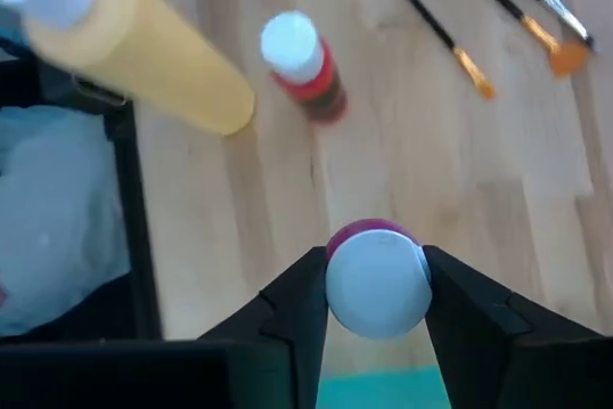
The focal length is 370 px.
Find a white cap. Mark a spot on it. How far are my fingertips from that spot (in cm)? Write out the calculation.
Where the fingertips would meet: pixel (382, 265), depth ≈ 10.9 cm
White cap: pixel (292, 47), depth ≈ 17.1 cm
Forward = object depth - fingertip depth = 17.1 - 10.9 = 6.2 cm
Right of the fingertips ≈ -3.6 cm
Down from the fingertips ≈ -9.0 cm
Straight-line distance = sqrt(forward^2 + right^2 + down^2) = sqrt(6.2^2 + (-3.6)^2 + (-9.0)^2) = 11.5 cm
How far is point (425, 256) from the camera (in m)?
0.098
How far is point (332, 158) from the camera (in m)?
0.267
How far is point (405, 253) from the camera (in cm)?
9.1
